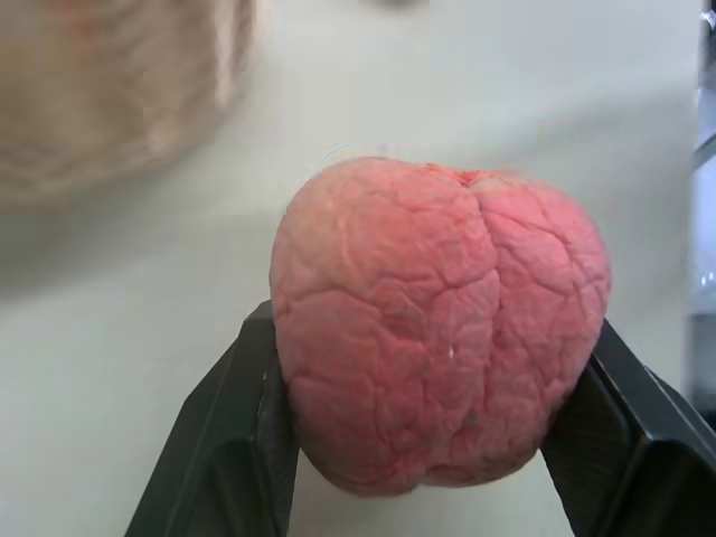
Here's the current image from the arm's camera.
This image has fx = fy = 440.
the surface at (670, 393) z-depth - 6.1 cm
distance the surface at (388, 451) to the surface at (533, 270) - 3.2 cm
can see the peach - yes
